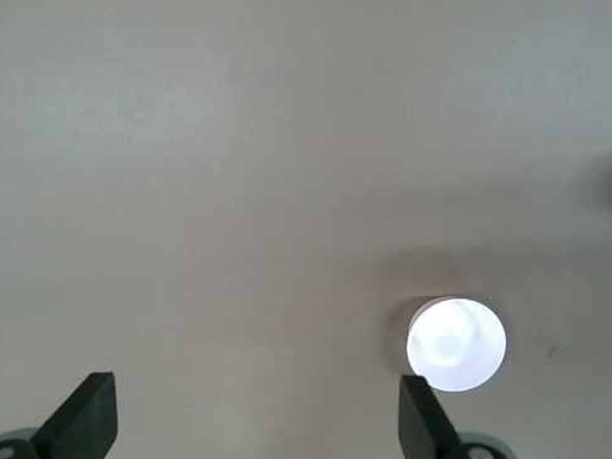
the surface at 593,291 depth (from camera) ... 622 mm
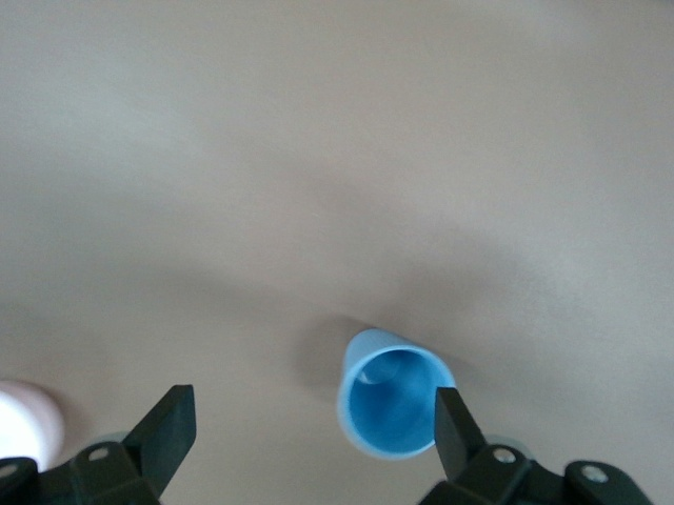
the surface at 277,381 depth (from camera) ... 383 mm
